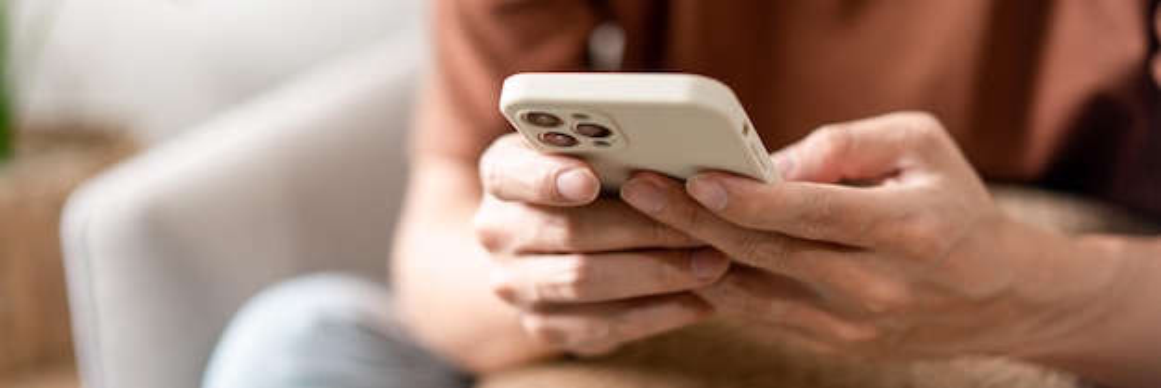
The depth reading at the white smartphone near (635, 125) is 743 millimeters.
